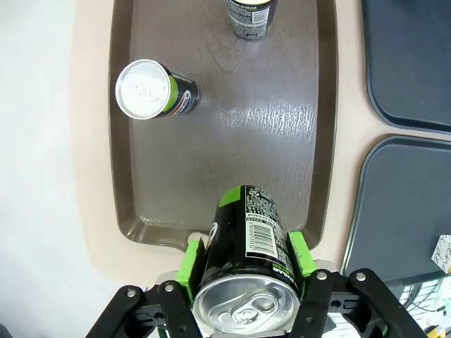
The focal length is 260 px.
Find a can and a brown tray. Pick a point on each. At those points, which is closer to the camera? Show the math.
Can: pixel (151, 91), depth ≈ 20.2 cm
Brown tray: pixel (261, 128), depth ≈ 31.8 cm
Comparison: 20.2 < 31.8
Closer to the camera: can
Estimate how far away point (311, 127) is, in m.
0.313
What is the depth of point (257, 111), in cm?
31.3
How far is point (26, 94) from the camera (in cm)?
33.6
